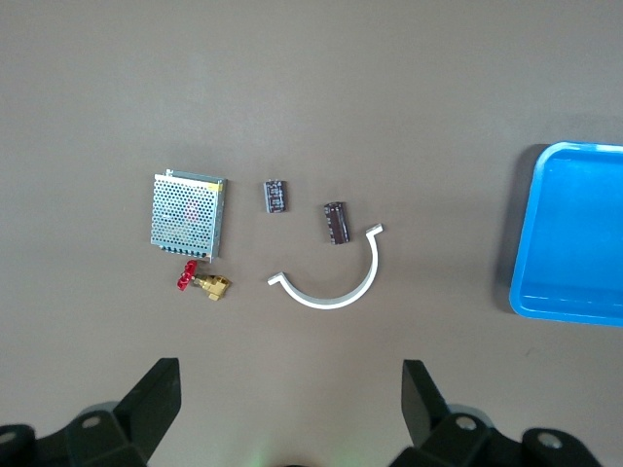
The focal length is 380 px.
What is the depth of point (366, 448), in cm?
67.5
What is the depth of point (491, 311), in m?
0.608
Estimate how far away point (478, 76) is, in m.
0.538
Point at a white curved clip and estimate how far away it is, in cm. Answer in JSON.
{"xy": [323, 304], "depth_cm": 60.7}
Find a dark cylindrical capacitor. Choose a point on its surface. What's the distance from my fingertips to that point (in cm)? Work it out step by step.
Where the fingertips would meet: at (290, 380), depth ≈ 16.4 cm
Dark cylindrical capacitor: at (334, 209), depth ≈ 57.0 cm
Ahead = object depth − fingertip depth = 57.0 − 16.4 = 40.6 cm
Right of the fingertips ≈ 4.0 cm
Down from the fingertips ≈ -10.4 cm
Distance = √(ahead² + right² + down²) = √(40.6² + 4.0² + (-10.4)²) = 42.1 cm
